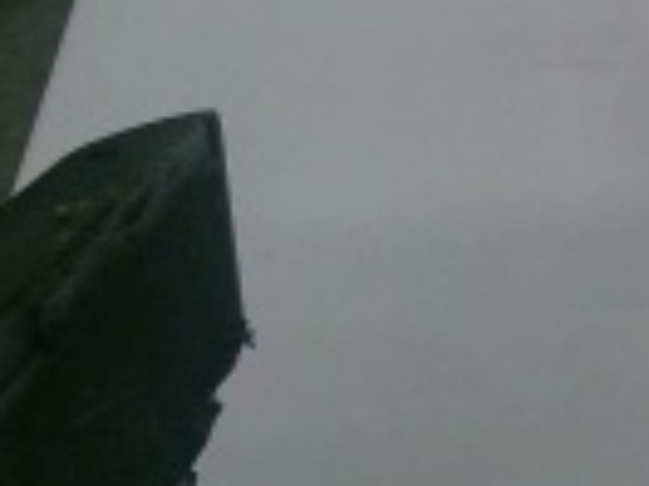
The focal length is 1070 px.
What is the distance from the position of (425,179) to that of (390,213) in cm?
1.0

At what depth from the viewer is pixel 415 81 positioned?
0.220 meters

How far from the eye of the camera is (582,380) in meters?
0.171

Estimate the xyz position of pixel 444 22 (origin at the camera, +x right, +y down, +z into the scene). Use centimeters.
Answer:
(2.6, -4.8, 23.1)

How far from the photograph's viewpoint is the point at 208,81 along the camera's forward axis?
228 mm

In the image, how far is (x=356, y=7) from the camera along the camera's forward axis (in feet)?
0.781

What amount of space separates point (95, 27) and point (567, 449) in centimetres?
14.0

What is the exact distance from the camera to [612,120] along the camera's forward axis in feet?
0.672

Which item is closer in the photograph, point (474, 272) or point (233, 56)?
point (474, 272)

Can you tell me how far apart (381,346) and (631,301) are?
0.043 metres

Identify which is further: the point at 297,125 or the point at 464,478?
the point at 297,125

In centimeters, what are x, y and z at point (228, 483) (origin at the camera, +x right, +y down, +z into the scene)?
(-1.3, 3.5, 17.1)

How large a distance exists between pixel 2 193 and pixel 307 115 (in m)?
0.998

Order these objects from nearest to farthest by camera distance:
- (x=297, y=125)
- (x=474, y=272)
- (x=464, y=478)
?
(x=464, y=478), (x=474, y=272), (x=297, y=125)

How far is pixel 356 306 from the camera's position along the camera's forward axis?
0.612ft

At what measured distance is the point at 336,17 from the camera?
0.236 m

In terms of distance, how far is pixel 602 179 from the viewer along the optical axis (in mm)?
196

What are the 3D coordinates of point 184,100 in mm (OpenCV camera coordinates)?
(-27, -29, 226)

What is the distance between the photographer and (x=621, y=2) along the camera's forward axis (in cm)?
22.7

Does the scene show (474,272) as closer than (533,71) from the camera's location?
Yes

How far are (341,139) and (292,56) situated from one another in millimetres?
28

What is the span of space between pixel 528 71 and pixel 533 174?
0.094ft

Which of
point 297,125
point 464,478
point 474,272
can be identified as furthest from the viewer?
point 297,125
